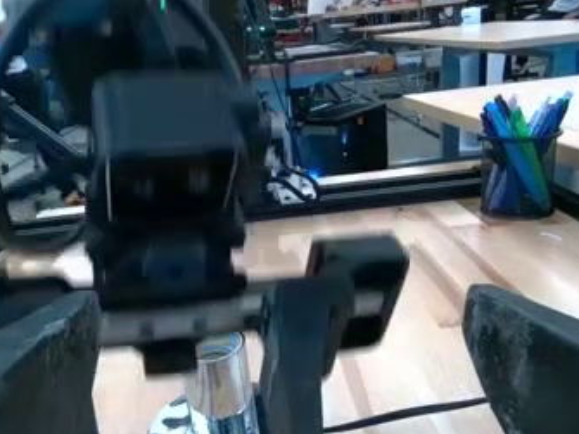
Q1. From what the wrist cam shows, up or down to be dead-on the socket at [222, 424]?
A1. It has to go down to point at the socket at [222, 424].

Q2. How far should I advance the hand so its fingertips are level with the socket at [222, 424]?
A2. It's 0.169 m.

Q3. left or right to line up w/ the socket at [222, 424]?
A3. I'd say left.

